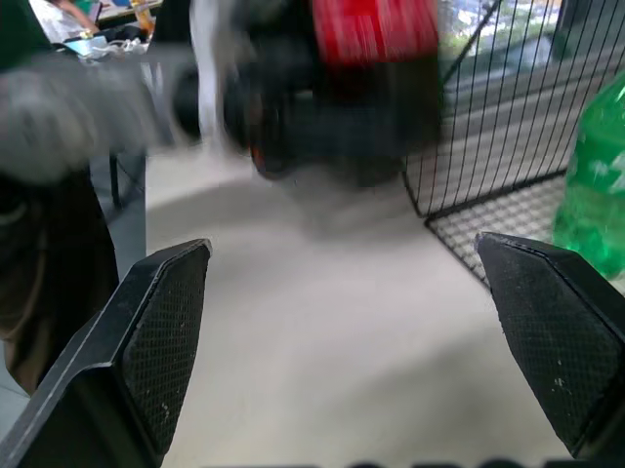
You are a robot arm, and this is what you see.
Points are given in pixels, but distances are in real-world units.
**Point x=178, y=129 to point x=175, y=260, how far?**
17.9 centimeters

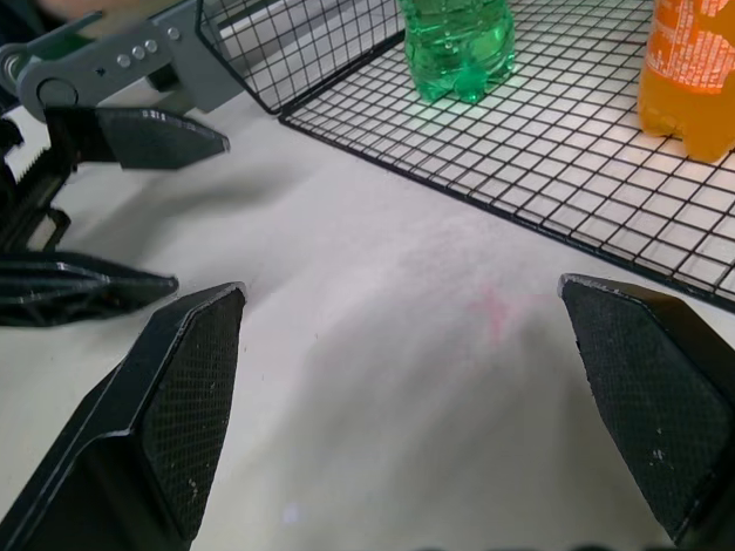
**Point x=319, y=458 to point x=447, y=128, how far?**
18.7 centimeters

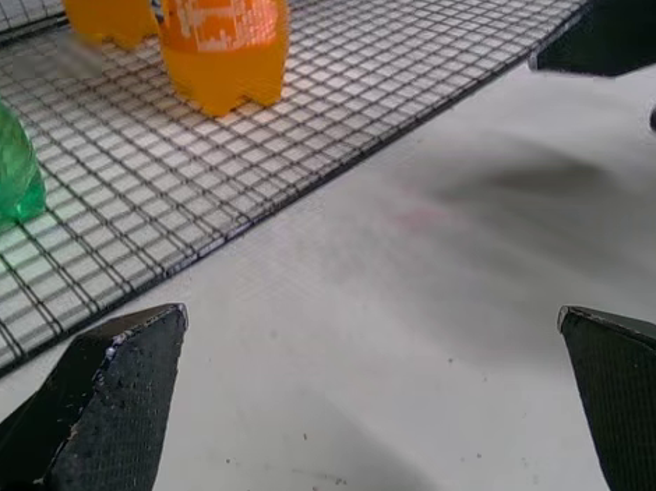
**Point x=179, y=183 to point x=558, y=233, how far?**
15.5 centimeters

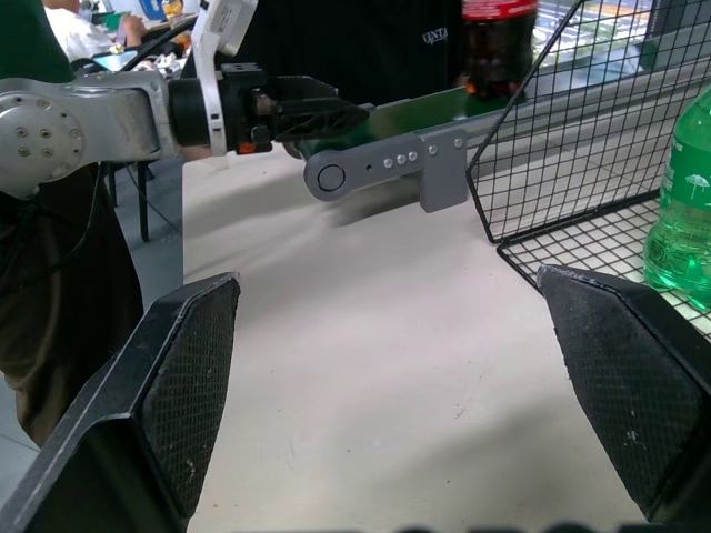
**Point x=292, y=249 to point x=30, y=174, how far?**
18.5 centimeters

